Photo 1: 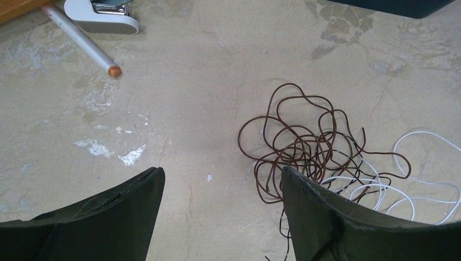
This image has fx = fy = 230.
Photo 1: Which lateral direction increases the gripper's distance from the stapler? right
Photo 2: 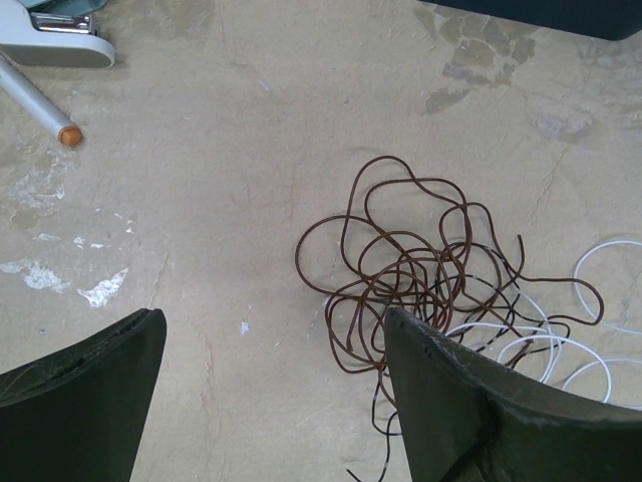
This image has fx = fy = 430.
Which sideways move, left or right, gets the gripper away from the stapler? right
